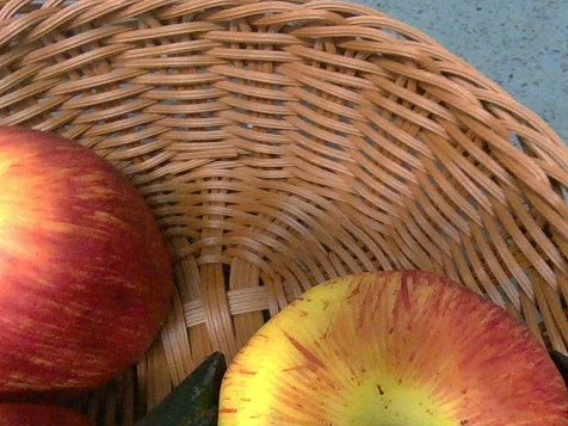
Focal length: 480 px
gripper tip distance to the apple at pixel x=402, y=371 = 2.5 cm
